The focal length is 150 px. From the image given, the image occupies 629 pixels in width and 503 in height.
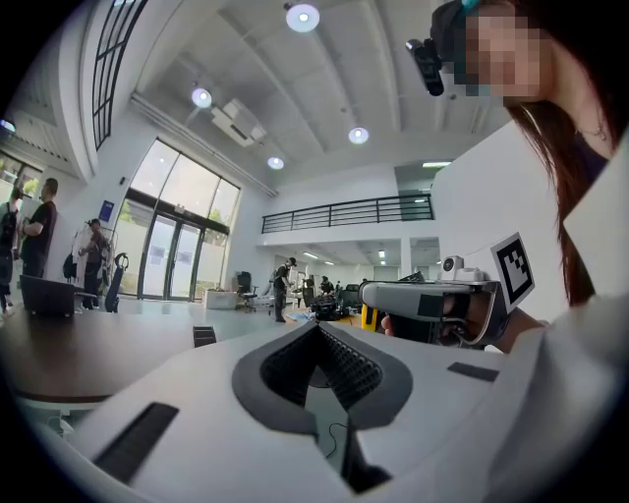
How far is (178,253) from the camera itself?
317.1 cm

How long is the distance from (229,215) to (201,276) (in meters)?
2.214

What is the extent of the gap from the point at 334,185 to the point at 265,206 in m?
2.935

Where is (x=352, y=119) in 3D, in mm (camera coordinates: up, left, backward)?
(3816, -1076, -3422)

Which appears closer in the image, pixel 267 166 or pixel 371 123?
pixel 371 123

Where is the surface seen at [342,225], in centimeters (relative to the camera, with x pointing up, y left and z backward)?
(69.1, -76.1, -408.3)

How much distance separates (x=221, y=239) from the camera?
4.433m

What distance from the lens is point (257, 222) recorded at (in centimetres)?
538.4

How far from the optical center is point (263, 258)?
564.5cm

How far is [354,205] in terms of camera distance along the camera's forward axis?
13.567 feet

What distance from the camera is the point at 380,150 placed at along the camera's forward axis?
4015mm

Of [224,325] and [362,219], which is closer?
[224,325]

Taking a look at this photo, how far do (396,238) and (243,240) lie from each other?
4740mm

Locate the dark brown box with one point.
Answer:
(203, 336)

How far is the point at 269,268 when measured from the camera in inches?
232.21

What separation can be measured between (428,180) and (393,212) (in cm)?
317.1

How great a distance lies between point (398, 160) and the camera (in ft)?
12.371

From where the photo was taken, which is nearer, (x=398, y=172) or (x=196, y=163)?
(x=196, y=163)
